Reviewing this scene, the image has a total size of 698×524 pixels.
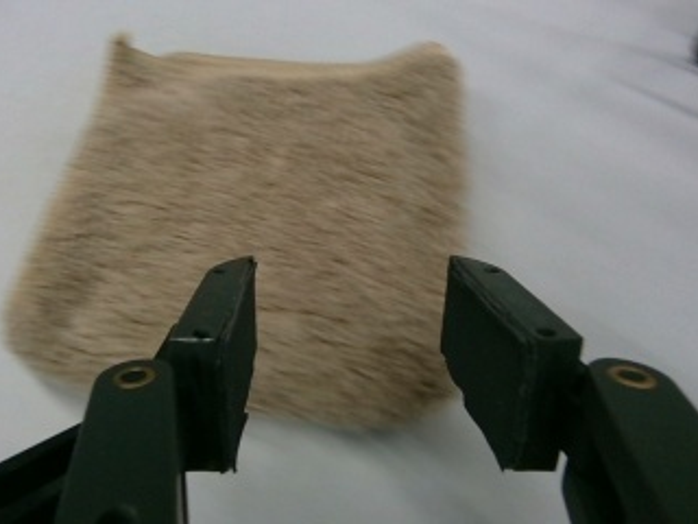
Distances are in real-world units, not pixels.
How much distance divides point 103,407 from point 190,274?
83 millimetres

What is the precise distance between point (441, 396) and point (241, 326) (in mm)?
70

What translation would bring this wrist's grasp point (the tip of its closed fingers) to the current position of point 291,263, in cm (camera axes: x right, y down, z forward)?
(-1.6, -0.6, 2.6)

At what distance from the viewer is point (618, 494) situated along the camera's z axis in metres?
0.057

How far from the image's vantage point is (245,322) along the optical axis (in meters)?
0.085

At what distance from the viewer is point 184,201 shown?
0.490 feet

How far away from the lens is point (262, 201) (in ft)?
0.486

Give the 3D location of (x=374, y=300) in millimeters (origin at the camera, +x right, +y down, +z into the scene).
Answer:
(7, 11, 132)

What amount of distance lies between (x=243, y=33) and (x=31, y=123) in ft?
0.330

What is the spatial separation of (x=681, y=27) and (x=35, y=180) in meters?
0.267

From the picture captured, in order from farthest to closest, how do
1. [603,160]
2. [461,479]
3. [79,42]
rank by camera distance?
[79,42], [603,160], [461,479]

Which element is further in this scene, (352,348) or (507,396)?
(352,348)

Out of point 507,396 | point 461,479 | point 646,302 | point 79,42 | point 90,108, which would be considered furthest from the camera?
point 79,42

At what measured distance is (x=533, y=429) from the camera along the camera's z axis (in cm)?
7.4

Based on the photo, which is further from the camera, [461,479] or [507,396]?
[461,479]

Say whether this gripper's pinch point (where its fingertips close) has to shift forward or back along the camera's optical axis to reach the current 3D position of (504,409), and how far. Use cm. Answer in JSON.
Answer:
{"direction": "back", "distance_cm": 3.5}

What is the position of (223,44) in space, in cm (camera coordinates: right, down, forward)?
(-5.7, -9.9, 21.0)

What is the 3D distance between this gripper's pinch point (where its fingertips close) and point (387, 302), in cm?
2.3

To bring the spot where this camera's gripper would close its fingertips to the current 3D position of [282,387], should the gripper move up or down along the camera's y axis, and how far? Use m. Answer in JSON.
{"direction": "down", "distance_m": 0.027}

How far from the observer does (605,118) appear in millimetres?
181

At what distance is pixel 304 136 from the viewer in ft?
0.525

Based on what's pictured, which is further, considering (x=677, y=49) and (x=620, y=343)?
(x=677, y=49)

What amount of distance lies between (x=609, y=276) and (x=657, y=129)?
0.066 metres

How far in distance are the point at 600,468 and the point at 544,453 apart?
0.035 ft

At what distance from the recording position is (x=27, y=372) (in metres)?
0.138

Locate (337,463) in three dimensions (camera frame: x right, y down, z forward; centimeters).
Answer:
(-0.3, 5.3, 12.5)

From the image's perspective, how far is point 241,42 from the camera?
0.690 ft
